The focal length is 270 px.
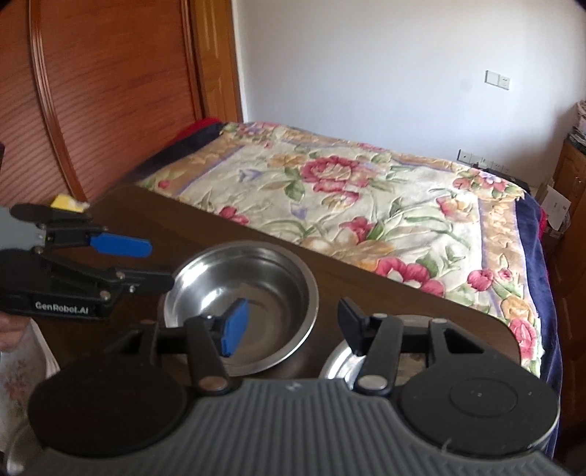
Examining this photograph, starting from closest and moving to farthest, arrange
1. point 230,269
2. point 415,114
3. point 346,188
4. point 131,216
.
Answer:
1. point 230,269
2. point 131,216
3. point 346,188
4. point 415,114

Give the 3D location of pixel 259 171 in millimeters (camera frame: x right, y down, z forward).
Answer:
(-132, -260, 984)

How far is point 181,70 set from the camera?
963 mm

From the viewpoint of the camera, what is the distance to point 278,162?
1.04 meters

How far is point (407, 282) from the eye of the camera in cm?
58.6

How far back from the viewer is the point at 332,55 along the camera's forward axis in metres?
1.54

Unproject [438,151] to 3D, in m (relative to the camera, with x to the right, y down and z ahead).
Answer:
(0.989, -0.622, 1.619)

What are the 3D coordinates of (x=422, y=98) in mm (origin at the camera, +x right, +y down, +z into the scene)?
(828, -936, 1453)

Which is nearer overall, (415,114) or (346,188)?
(346,188)

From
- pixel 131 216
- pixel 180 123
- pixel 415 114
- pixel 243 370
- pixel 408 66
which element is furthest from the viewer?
pixel 415 114

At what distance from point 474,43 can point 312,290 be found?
182.0 cm

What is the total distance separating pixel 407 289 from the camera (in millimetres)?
256

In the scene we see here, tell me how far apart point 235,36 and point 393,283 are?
227.1cm

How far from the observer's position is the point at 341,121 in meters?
1.85

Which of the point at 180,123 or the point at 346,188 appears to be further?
the point at 180,123

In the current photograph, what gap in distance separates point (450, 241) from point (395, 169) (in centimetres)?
42.6

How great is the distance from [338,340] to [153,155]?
107.5cm

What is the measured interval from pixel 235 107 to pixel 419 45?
4.983 feet

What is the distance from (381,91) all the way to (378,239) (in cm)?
136.9

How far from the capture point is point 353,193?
864 mm

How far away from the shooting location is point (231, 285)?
250 mm

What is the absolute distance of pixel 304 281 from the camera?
0.712 feet

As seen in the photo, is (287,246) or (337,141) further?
(337,141)
